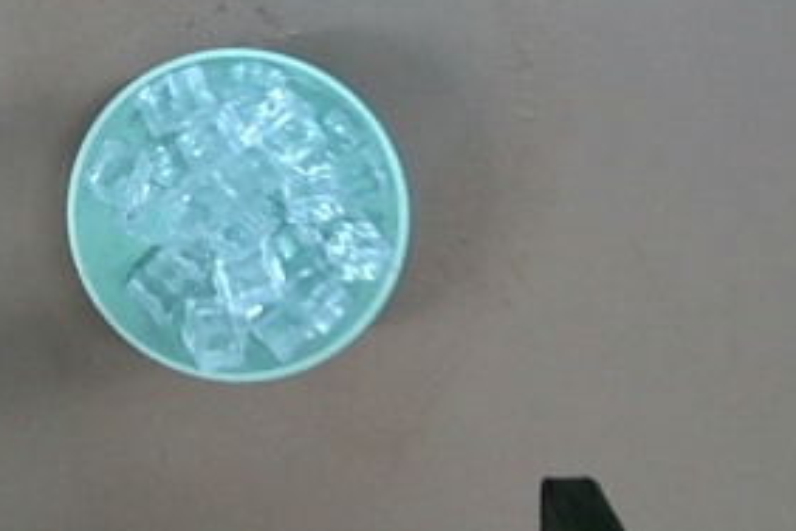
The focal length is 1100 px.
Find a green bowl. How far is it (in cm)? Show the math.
Pixel: (105, 252)
Edge pixels: (69, 216), (407, 216)
Size in pixels = 407 − 69 = 338 px
Real size ≈ 13.4 cm
Depth = focal length × real size ÷ size in pixels = 1100 × 13.4 ÷ 338 = 43.6 cm
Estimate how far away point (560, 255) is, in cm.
48.4
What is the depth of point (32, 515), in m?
0.51
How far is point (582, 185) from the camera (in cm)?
47.9
